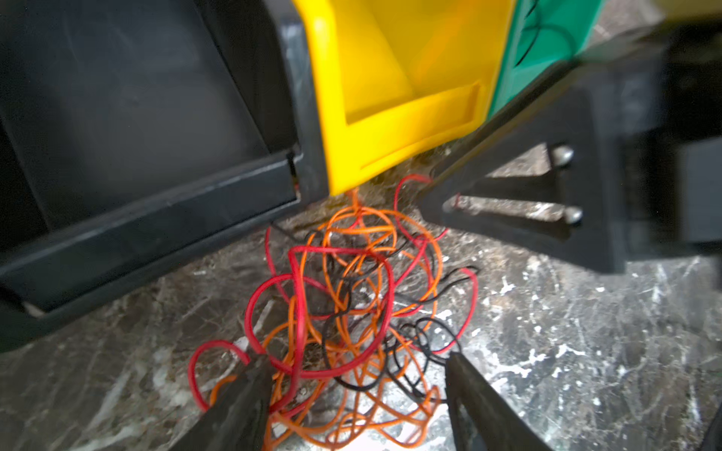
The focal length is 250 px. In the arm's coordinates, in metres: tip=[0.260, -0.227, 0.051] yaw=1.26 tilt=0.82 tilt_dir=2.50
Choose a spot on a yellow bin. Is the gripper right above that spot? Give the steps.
Yellow bin: pixel (410, 129)
Going straight down, the gripper lands at: (344, 364)
Offset right in the picture ≈ 0.032 m
Offset up in the picture ≈ 0.108 m
Picture right, in the arm's axes = (cos(yaw), sin(yaw)) = (cos(1.26), sin(1.26)) = (0.306, 0.952)
Picture up, in the arm's axes = (-sin(yaw), cos(yaw)) = (-0.952, 0.306)
Move = offset right * picture right + offset up * picture up = 0.032 * (0.306, 0.952) + 0.108 * (-0.952, 0.306) = (-0.093, 0.064) m
Target = tip + move = (0.260, -0.227) + (-0.093, 0.064) = (0.167, -0.163) m
Length of the move = sqrt((-0.093)^2 + 0.064^2) = 0.113 m
Lined up (within 0.02 m)? 0.113 >= 0.02, so no
